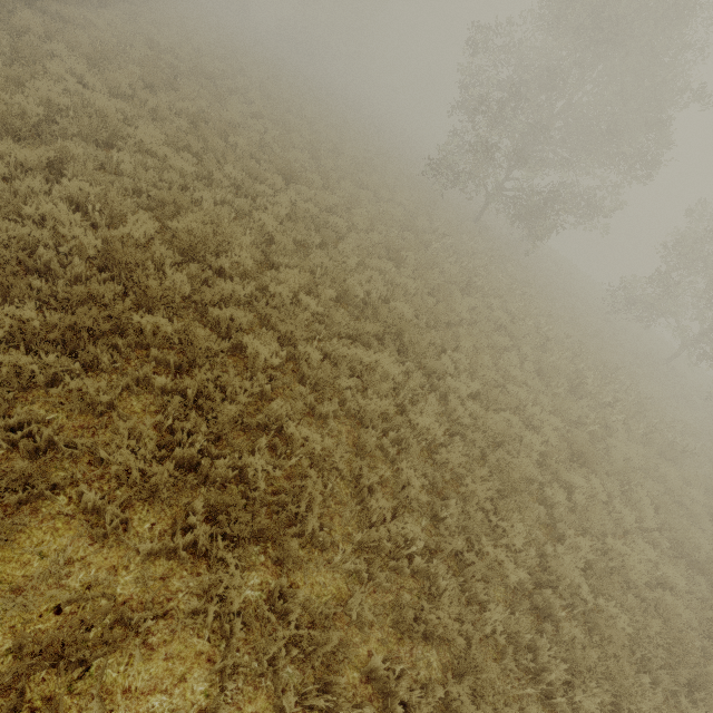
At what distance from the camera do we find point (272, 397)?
5.51 metres

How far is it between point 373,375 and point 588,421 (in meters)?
6.60

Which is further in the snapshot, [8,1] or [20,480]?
[8,1]

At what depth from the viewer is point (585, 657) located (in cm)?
455

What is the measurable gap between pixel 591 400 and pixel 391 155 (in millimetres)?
22553

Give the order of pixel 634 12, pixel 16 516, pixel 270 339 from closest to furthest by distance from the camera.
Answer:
pixel 16 516 < pixel 270 339 < pixel 634 12

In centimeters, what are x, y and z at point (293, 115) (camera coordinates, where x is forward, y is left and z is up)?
(1934, 342, 1309)

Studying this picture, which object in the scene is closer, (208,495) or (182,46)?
(208,495)

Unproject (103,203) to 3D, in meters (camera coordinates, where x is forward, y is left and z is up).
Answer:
(6.10, 4.34, 2.62)

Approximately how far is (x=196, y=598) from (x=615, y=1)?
24.1 m

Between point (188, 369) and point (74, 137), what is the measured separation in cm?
591

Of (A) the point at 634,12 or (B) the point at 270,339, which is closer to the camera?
(B) the point at 270,339

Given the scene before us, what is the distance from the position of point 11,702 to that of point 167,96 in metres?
14.5

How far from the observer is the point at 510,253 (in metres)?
21.1

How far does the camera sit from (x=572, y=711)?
429cm

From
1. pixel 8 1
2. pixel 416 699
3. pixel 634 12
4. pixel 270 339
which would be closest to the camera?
pixel 416 699

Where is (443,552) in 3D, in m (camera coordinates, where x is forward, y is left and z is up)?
(4.66, -1.14, -2.55)

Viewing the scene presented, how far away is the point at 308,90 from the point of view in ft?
96.2

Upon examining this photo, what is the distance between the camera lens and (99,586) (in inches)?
122

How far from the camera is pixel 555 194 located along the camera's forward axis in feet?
60.0

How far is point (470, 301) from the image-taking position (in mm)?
11609

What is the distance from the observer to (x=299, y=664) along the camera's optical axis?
3.36m

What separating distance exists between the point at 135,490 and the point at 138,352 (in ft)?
7.02
